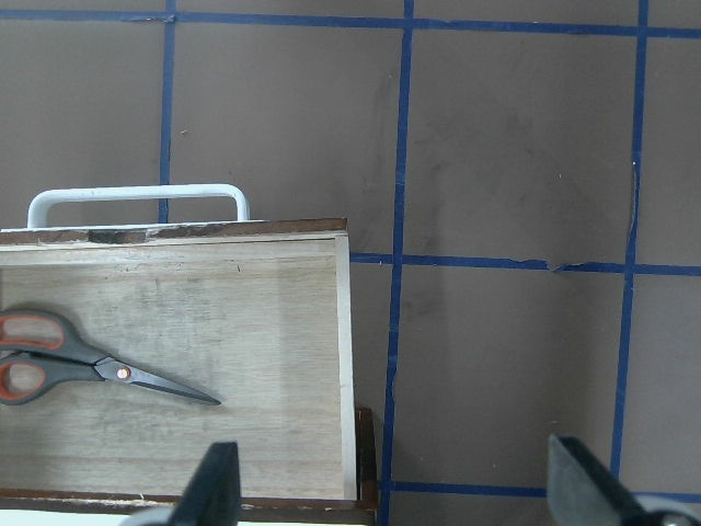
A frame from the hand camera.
Relative to where the hand is now, is the white handle left or right? -> left
How far up or down in the gripper frame must the TCP shift to be aligned with the white handle? Report lengths in inches. No need to be exact. -> 3 up
distance from camera to the white handle? Report lengths in inches. No need to be exact. Digits only. -> 15
